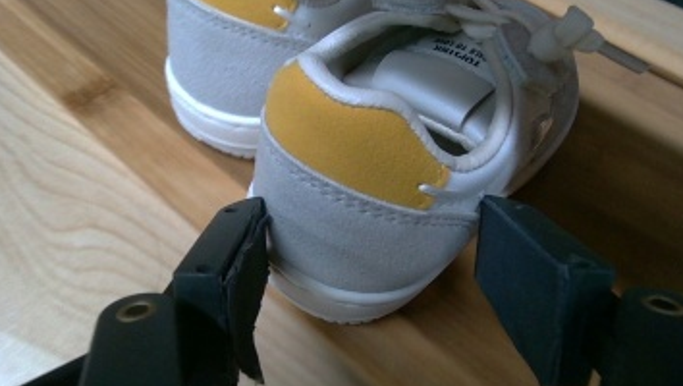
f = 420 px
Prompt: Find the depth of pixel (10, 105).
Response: 16.6 cm

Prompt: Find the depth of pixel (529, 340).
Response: 7.9 cm

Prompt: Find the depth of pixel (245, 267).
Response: 7.9 cm

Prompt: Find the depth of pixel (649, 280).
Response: 15.2 cm

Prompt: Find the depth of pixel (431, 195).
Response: 8.6 cm

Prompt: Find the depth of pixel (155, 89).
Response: 17.6 cm

